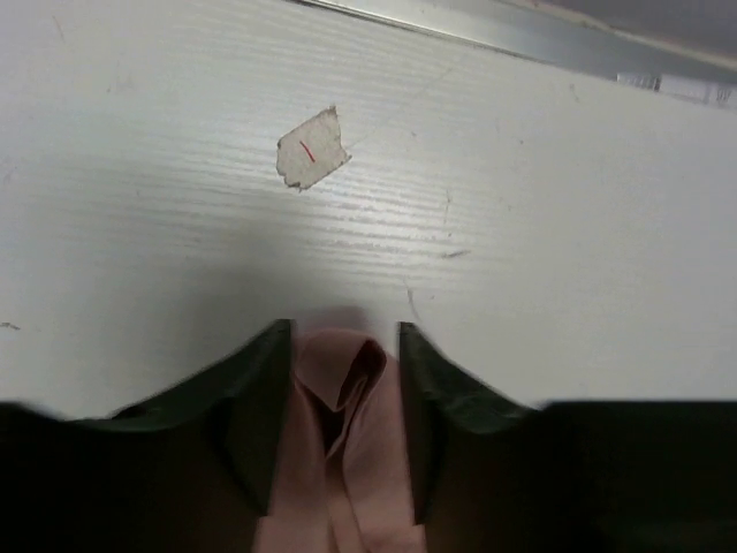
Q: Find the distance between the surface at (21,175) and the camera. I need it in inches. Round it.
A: 6 inches.
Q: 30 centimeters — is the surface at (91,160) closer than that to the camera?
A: Yes.
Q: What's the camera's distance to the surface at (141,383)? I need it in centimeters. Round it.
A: 17 centimeters.
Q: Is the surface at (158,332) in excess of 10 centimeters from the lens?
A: Yes.
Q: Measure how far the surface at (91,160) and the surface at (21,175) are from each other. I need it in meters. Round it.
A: 0.02 meters.
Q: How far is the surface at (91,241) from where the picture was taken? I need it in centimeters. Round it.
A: 16 centimeters.
